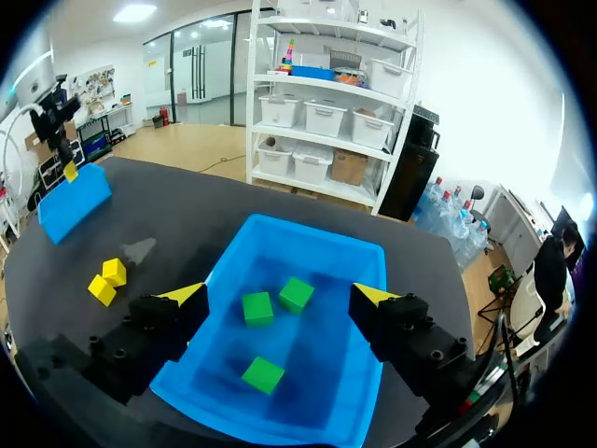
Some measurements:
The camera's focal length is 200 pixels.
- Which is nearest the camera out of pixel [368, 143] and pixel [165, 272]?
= pixel [165, 272]
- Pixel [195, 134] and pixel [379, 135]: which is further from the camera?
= pixel [195, 134]
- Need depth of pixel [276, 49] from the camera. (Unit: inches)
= 49.2
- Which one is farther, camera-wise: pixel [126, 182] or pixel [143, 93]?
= pixel [143, 93]
